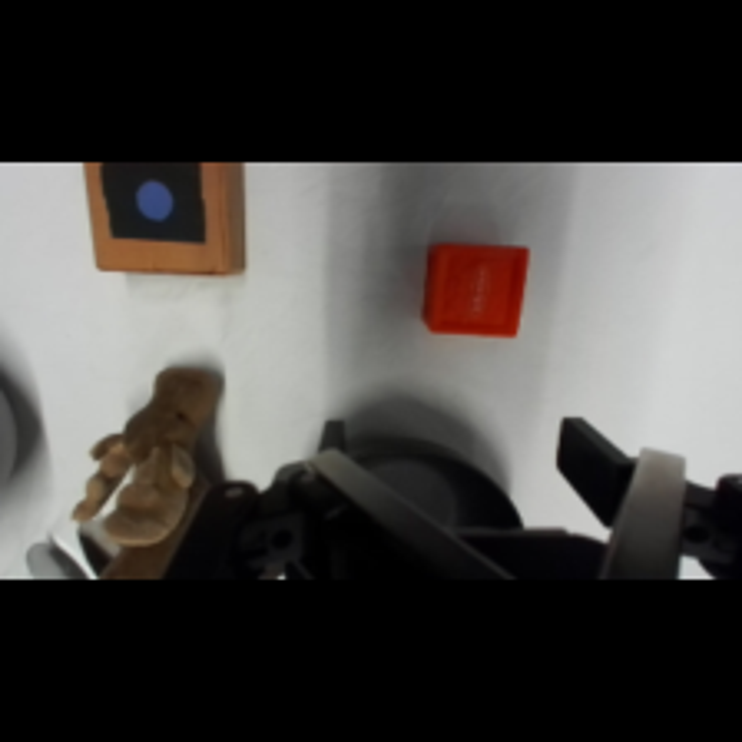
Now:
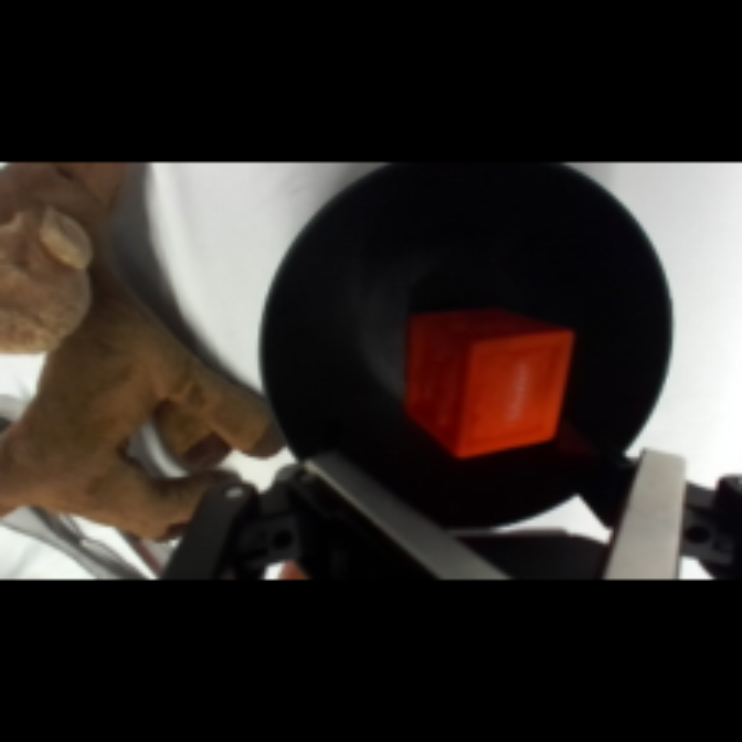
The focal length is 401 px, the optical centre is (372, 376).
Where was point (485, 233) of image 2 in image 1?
[429, 458]
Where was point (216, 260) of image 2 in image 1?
[256, 448]
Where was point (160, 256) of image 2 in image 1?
[219, 442]
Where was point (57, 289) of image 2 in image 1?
[174, 500]
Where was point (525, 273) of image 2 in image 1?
[452, 483]
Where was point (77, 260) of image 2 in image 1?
[188, 482]
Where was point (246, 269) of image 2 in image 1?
[275, 456]
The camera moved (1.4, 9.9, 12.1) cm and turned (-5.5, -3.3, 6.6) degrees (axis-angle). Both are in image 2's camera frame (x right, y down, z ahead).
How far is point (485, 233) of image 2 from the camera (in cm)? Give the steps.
Match in image 1: (429, 458)
Lens distortion: small
Without the rotation = (429, 458) rotated by (5.5, 3.3, -6.6) degrees = (459, 411)
Disparity in y = 411 − 233 = 178 px
Pixels from centre = 411 − 376 = 35 px
Depth = (focal length × move down − pixels from centre × move ahead) ÷ disparity = (401 × 9.9 − 35 × 12.1) ÷ 178 = (3969.9 − 423.5) ÷ 178 = 3546.4 ÷ 178 = 19.9 cm
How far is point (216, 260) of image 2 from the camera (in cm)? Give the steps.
Match in image 1: (256, 448)
Lens distortion: small
Without the rotation = (256, 448) rotated by (5.5, 3.3, -6.6) degrees = (289, 419)
Disparity in y = 419 − 260 = 159 px
Pixels from centre = 419 − 376 = 43 px
Depth = (focal length × move down − pixels from centre × move ahead) ÷ disparity = (401 × 9.9 − 43 × 12.1) ÷ 159 = (3969.9 − 520.3) ÷ 159 = 3449.6 ÷ 159 = 21.7 cm
